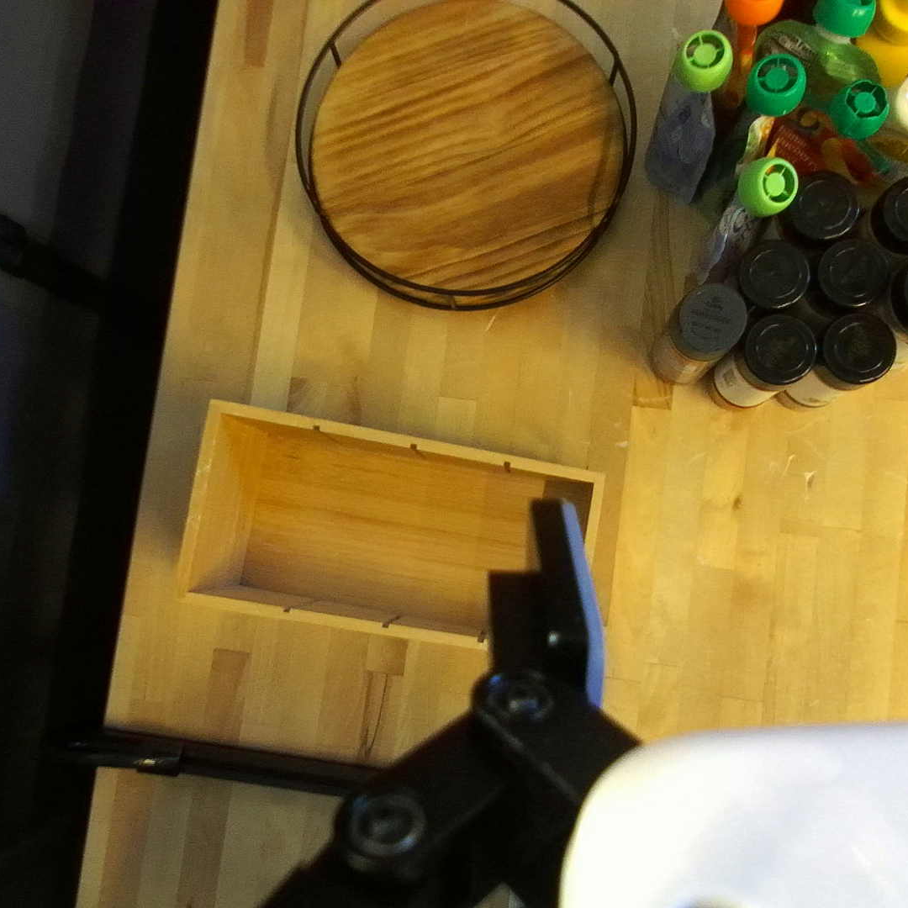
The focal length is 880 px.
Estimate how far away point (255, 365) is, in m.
0.664
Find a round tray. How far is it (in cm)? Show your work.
Pixel: (464, 127)
Edge pixels: (296, 155), (634, 155)
Apparent size = 634 - 296 = 338 px
Real size: about 24.7 cm
Depth = focal length * real size / apparent size = 880 * 24.7 / 338 = 64.3 cm
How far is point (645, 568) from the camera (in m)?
0.629
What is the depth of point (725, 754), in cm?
7.9
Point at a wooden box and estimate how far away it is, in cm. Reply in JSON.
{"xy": [357, 521], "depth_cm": 63.9}
